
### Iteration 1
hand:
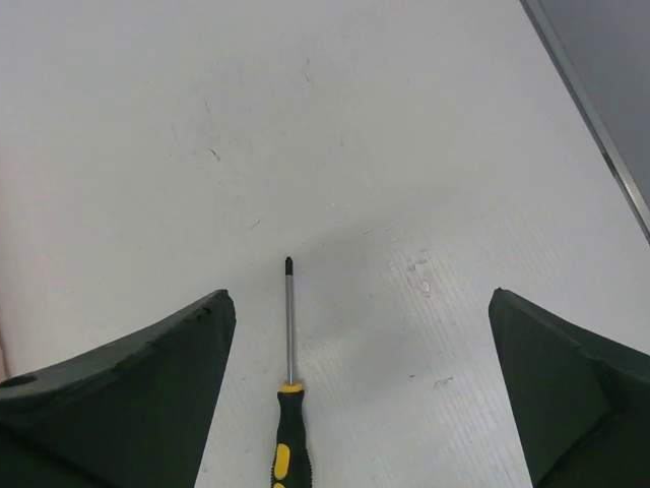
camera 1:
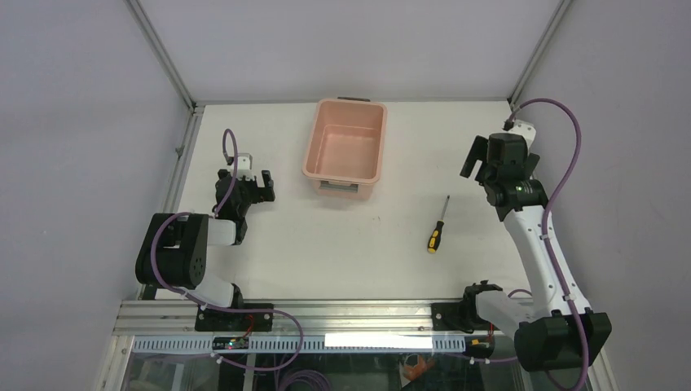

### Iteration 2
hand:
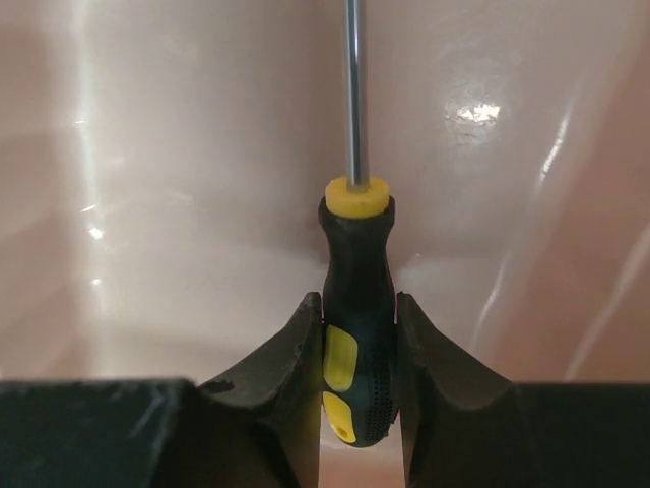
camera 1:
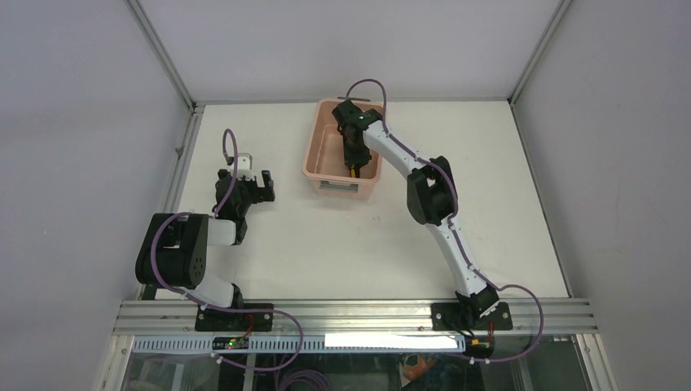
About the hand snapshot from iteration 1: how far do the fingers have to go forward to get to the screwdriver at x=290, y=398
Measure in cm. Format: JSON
{"estimate_cm": 4.3}
